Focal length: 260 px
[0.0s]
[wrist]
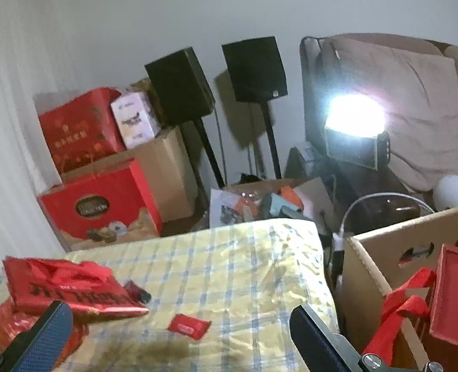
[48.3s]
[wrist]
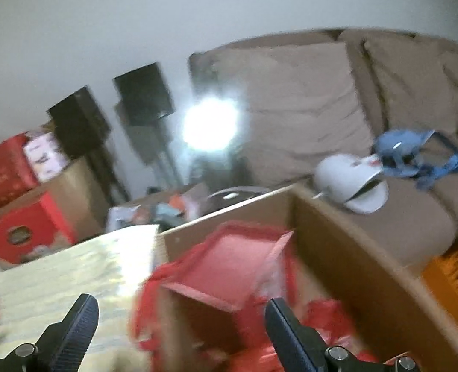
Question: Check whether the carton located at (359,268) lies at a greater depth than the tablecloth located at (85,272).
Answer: nope

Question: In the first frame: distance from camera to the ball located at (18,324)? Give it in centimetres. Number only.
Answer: 16.4

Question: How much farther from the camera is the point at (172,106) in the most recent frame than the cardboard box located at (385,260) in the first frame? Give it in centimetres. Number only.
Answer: 71.4

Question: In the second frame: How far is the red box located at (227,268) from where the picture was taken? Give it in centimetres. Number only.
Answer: 26.7

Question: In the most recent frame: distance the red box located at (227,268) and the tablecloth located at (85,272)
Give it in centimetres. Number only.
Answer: 26.8

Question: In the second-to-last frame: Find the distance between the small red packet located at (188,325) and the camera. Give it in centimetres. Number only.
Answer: 23.6

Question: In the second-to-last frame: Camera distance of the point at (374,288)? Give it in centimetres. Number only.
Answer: 20.6

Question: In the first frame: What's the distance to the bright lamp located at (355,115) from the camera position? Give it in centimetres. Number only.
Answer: 50.8

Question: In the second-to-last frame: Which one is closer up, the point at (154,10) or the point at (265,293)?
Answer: point at (265,293)

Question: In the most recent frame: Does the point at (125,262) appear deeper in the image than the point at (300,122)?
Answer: nope

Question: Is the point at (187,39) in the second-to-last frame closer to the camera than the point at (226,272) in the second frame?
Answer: nope

